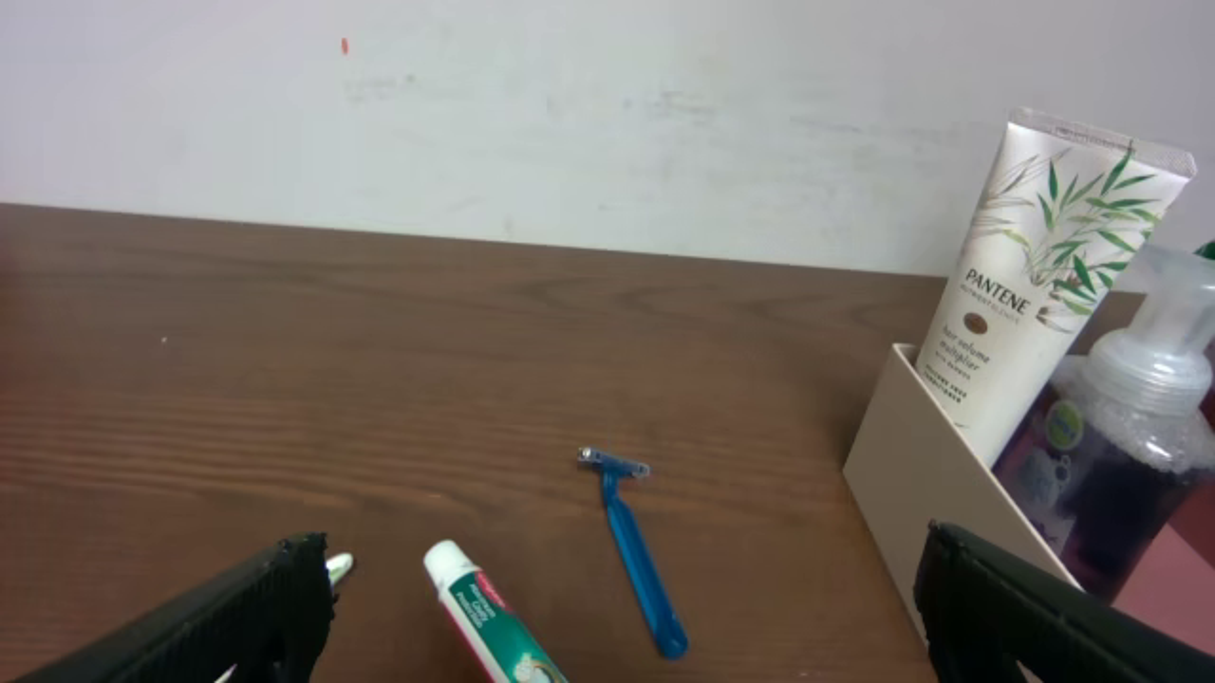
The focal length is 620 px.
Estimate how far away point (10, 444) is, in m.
0.329
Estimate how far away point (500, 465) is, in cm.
35.1
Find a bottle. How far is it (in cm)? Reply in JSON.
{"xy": [1107, 458], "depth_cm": 25.6}
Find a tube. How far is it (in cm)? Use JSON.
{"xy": [1083, 188], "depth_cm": 23.3}
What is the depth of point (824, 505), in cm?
34.7
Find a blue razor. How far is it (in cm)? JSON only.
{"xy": [614, 467], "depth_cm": 35.2}
